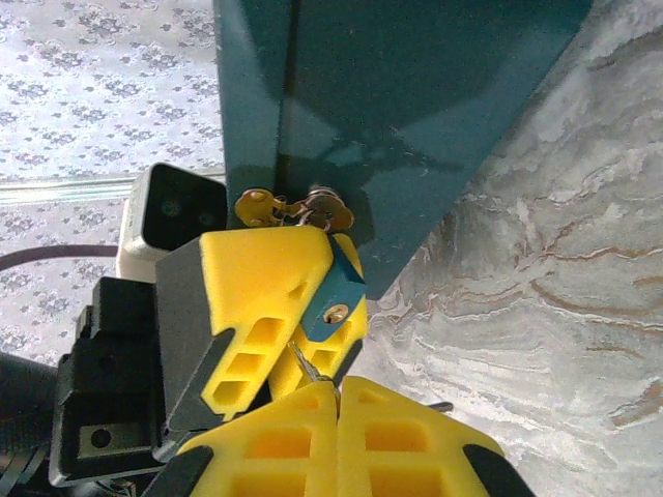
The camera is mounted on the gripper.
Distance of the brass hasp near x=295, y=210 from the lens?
13.6 centimetres.
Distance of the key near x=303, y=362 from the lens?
13.4 centimetres.
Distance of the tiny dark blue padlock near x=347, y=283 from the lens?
11.7 centimetres.
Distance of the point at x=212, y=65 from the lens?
63.6 centimetres.
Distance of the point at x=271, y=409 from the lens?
7.7 centimetres.
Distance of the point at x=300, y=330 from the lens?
13.0 centimetres.
